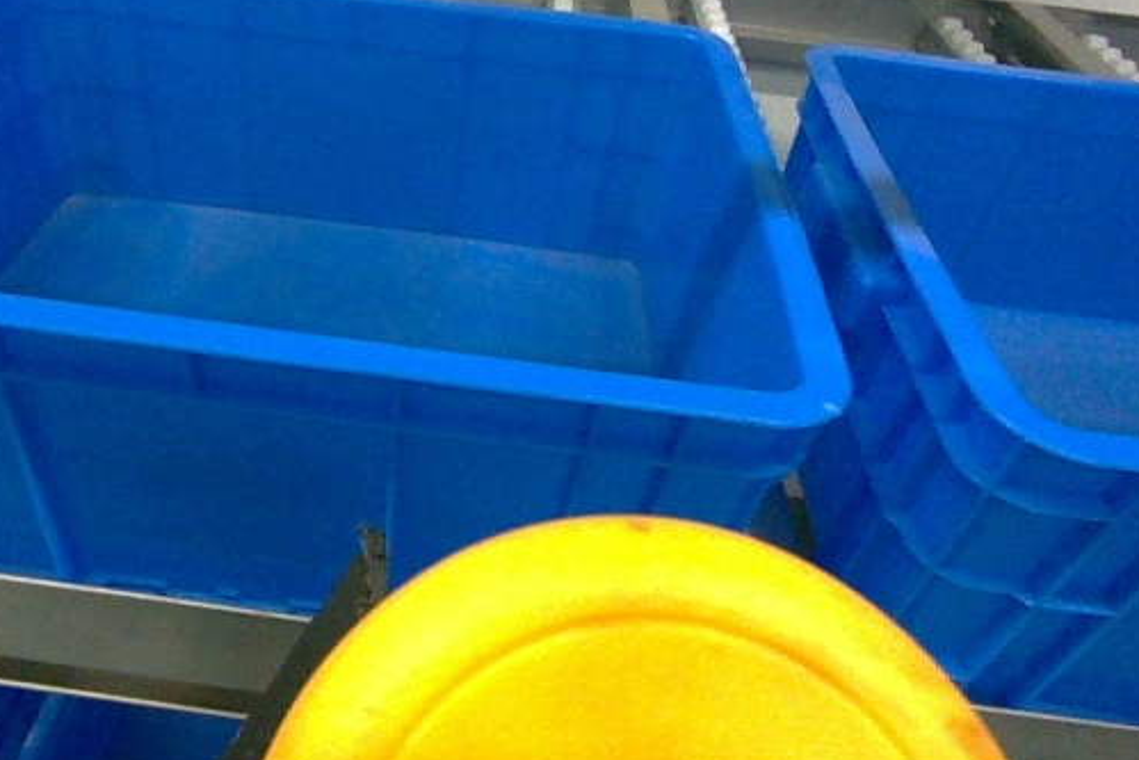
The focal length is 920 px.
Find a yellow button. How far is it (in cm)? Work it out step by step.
Location: (651, 722)
Endpoints: (291, 708), (973, 708)
Apparent size = 973 - 291 = 682 px
True size ≈ 6.2 cm
Distance from the camera = focal length * true size / apparent size = 920 * 6.2 / 682 = 8.4 cm
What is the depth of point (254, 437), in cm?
31.7
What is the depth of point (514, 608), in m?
0.083
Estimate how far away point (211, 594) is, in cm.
39.2
